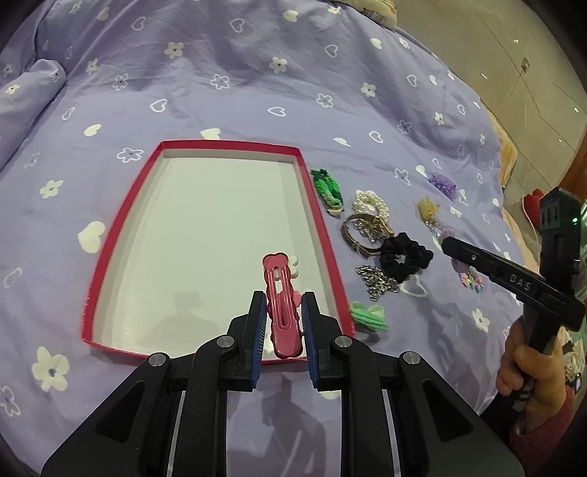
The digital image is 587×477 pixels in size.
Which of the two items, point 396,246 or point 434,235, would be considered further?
point 434,235

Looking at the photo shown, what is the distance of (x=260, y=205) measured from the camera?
267 millimetres

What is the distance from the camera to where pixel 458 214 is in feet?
1.219

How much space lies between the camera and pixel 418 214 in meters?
0.343

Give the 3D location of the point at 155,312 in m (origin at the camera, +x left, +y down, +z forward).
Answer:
(0.108, 0.060, 0.163)

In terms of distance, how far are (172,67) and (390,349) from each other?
0.596 metres

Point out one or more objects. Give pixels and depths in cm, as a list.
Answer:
- red-rimmed tray (323, 228): 22.8 cm
- pink hair clip (281, 305): 11.4 cm
- bed (257, 73): 40.1 cm

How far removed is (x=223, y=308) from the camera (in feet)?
0.597

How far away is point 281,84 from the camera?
16.73 inches

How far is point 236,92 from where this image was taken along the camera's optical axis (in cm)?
39.6

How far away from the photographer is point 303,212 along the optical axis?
0.273m

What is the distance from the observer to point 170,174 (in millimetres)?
273

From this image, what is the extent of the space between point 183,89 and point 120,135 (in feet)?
0.535

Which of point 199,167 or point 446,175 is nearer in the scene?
point 199,167

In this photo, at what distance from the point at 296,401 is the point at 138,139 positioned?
40.5 cm

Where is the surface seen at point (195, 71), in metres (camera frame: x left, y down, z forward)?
(0.186, -0.362, 0.355)

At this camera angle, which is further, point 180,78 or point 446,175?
point 446,175

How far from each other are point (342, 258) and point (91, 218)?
0.972 ft
